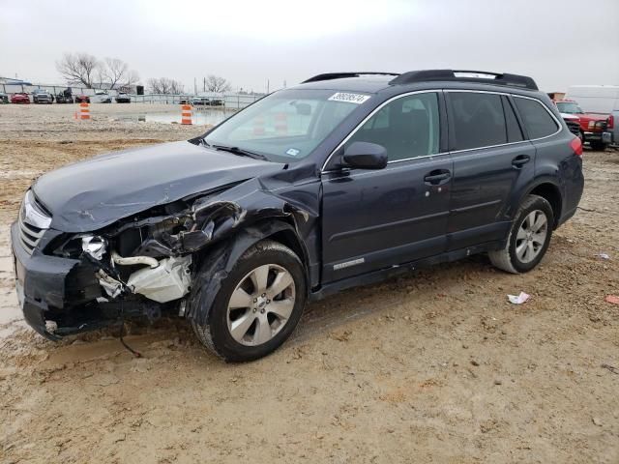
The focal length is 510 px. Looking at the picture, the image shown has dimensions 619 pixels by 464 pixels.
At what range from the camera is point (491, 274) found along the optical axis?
5023mm

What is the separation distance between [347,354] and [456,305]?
51.5 inches

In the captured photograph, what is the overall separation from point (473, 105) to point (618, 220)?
423 centimetres

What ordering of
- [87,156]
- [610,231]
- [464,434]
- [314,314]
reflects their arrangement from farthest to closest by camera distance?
[87,156] > [610,231] > [314,314] > [464,434]

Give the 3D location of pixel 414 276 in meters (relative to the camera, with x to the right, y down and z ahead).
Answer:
(1.00, 0.43, 4.86)

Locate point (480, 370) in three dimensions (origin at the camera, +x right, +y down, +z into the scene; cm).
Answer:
(111, 90, 331)

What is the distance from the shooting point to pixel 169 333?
359 cm

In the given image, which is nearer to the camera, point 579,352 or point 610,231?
point 579,352

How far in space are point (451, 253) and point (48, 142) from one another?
39.8 ft

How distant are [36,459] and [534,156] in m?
4.45

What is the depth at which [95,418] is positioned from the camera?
2719 millimetres

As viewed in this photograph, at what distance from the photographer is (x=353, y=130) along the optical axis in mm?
3547

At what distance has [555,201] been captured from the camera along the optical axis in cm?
509

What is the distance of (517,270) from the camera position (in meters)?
4.96

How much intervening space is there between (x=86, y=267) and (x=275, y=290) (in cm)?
111

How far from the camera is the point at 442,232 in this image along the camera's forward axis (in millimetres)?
4145

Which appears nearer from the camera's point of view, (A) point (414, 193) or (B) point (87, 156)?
(A) point (414, 193)

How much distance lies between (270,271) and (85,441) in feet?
4.45

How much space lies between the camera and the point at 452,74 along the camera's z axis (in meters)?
4.29

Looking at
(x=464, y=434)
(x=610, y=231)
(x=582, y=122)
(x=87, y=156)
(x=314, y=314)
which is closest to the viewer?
(x=464, y=434)

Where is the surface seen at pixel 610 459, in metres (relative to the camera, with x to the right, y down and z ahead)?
(1.51, 1.15, 2.57)

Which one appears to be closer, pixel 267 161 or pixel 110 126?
pixel 267 161

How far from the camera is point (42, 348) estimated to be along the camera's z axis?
334cm
